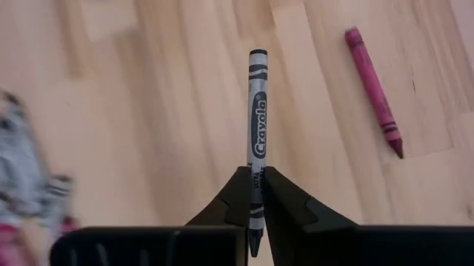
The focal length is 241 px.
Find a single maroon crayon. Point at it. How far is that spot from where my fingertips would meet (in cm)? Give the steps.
Where the fingertips would meet: pixel (258, 175), depth ≈ 10.9 cm
Single maroon crayon: pixel (374, 88), depth ≈ 15.9 cm
Forward = object depth − fingertip depth = 15.9 − 10.9 = 5.0 cm
Right of the fingertips ≈ 8.2 cm
Down from the fingertips ≈ -5.0 cm
Total distance = √(forward² + right² + down²) = √(5.0² + 8.2² + (-5.0)²) = 10.8 cm
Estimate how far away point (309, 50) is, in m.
0.17
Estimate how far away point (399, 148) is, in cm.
15.7
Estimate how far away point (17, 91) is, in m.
0.19
